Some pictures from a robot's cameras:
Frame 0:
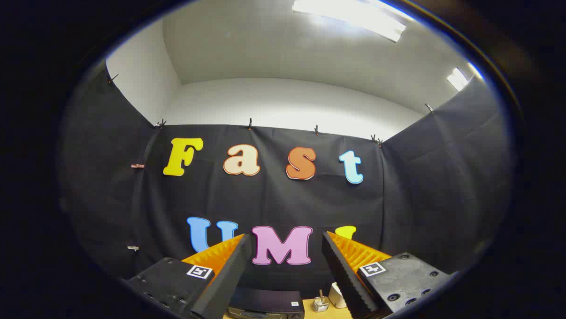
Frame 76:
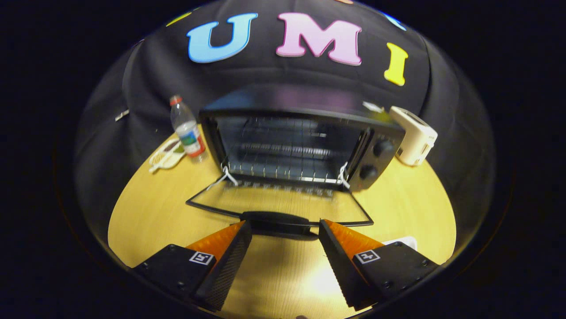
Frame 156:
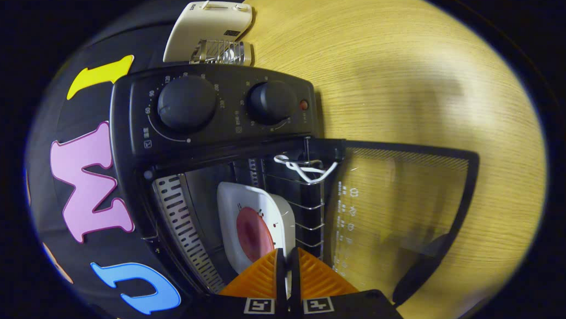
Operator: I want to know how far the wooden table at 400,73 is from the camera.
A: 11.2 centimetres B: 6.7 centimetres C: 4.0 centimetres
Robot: A
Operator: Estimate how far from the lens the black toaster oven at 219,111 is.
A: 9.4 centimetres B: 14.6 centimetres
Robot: A
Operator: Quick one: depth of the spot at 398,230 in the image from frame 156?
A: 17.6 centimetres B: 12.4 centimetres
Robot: B
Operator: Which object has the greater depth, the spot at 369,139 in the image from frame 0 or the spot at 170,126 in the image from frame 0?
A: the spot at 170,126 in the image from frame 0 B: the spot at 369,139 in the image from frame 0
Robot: B
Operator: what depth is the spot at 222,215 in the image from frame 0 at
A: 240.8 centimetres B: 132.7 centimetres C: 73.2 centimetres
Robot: C
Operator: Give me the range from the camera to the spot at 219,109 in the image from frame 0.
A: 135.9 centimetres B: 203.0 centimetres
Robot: A
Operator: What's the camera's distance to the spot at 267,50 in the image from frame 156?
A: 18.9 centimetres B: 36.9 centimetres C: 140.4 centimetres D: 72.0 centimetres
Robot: A
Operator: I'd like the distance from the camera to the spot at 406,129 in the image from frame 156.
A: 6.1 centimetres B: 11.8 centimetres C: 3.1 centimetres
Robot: B
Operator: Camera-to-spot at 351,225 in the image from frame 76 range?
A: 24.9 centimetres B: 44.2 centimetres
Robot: A
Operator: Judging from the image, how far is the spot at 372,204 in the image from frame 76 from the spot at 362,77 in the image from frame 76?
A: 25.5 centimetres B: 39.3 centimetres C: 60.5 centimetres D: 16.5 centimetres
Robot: C
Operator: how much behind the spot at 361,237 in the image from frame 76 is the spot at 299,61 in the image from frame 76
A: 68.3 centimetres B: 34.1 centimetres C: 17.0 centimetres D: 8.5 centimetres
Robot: B
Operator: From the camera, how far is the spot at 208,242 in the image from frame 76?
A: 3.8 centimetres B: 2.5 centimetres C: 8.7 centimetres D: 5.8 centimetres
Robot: C
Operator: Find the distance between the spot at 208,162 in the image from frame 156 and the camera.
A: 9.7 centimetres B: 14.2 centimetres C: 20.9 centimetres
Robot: A
